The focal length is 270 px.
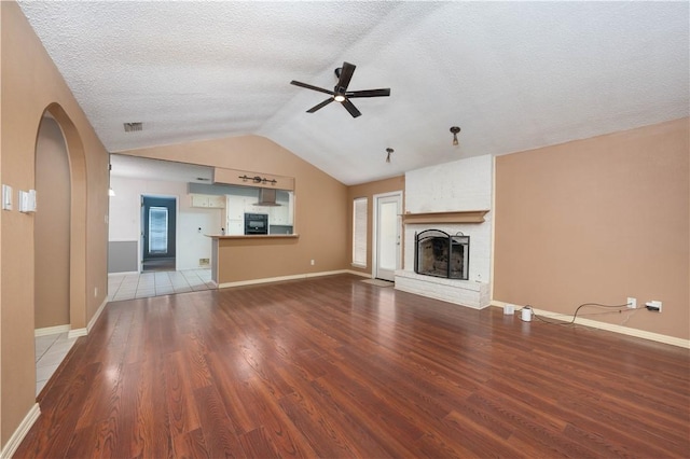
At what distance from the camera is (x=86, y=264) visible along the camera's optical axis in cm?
295

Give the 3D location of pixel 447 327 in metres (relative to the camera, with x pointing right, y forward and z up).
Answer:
(1.30, 3.34, -1.23)

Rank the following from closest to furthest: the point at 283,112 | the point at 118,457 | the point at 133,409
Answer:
the point at 118,457, the point at 133,409, the point at 283,112

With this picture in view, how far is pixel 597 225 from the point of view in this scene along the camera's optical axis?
3.34 m

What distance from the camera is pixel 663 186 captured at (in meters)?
2.91

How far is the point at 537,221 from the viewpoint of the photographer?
152 inches

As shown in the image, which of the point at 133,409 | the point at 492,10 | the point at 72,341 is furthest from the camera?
the point at 72,341

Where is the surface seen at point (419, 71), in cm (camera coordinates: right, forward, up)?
(84, 297, 177)

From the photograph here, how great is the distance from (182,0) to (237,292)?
4288mm

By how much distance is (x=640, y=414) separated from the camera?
177 cm

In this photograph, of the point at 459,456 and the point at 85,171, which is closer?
the point at 459,456

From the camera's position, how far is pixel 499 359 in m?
2.50

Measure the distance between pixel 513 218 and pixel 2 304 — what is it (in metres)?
5.18

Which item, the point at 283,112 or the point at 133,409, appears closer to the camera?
the point at 133,409

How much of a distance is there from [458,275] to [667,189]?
2.71 m

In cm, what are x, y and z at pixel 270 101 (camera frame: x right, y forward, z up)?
(-106, 375, 181)

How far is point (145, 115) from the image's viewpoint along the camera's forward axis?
3.20m

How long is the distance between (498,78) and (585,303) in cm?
301

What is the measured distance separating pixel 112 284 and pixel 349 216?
5.38 meters

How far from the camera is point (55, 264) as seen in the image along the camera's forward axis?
116 inches

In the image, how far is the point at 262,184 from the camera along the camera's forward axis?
5.82 metres

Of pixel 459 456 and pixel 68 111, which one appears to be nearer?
pixel 459 456

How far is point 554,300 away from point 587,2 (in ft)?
11.0
